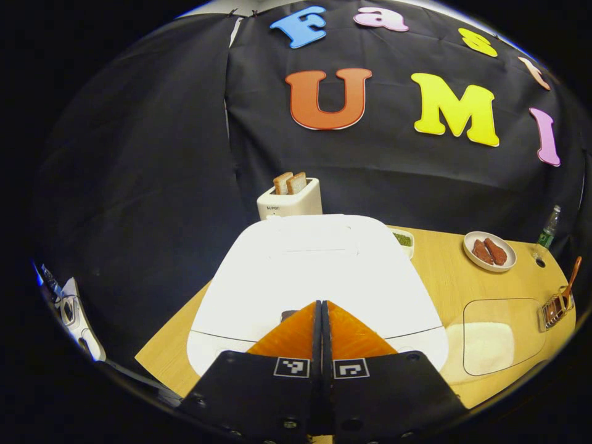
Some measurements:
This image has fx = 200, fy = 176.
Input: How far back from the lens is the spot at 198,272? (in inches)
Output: 29in
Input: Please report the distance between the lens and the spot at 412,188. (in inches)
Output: 23in
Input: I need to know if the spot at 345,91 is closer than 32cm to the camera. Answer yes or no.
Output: no
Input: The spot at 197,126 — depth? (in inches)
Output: 23in
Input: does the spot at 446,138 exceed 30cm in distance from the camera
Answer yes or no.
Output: yes
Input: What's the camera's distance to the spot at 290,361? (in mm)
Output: 70mm
